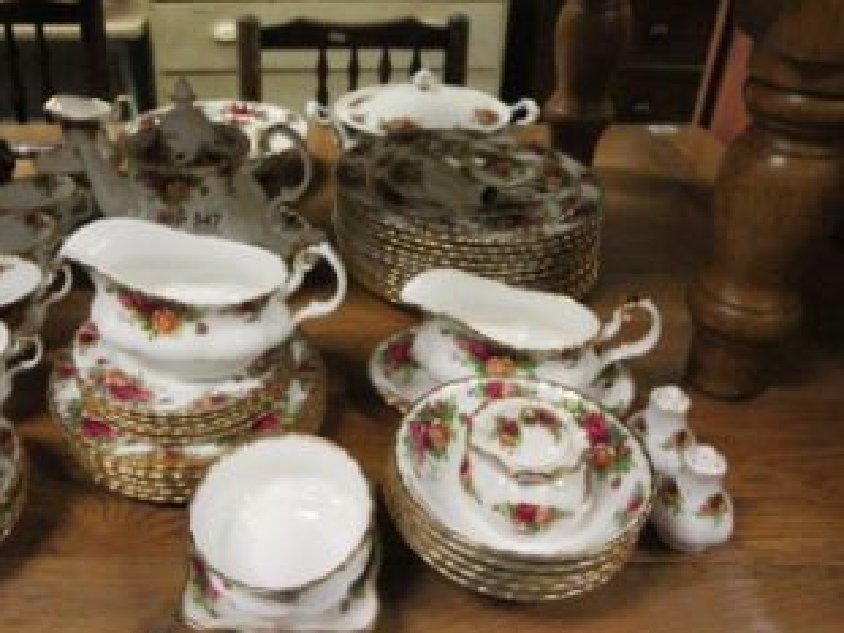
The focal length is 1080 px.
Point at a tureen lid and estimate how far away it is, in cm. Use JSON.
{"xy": [422, 107], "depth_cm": 120.2}
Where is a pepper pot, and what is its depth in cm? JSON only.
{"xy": [696, 503], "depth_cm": 76.8}
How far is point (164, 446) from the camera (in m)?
0.809
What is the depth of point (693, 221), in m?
1.202
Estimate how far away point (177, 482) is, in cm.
80.2
